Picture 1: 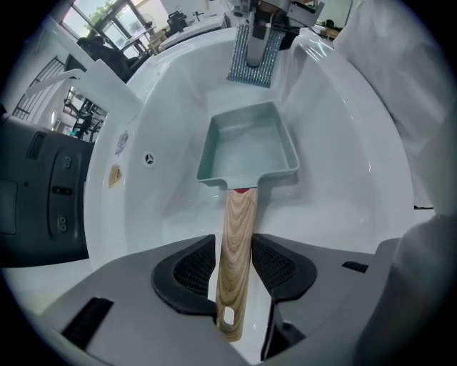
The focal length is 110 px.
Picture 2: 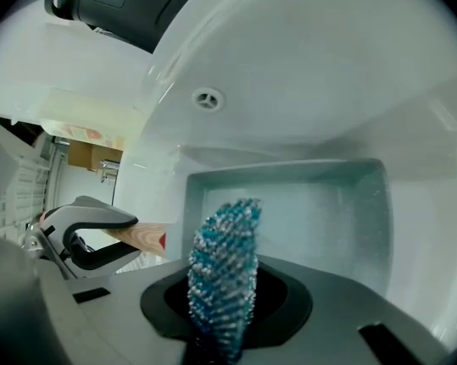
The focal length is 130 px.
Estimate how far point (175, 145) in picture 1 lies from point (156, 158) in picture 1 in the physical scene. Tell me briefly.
Point (156, 158) in picture 1 and point (175, 145) in picture 1 sit about 5.8 cm from each other.
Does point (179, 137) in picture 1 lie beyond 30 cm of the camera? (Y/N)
N.
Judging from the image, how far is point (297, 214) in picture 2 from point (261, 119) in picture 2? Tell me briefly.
Point (297, 214) in picture 2 and point (261, 119) in picture 2 are 9.9 cm apart.
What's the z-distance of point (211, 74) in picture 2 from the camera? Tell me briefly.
Point (211, 74) in picture 2 is at a depth of 7.5 cm.
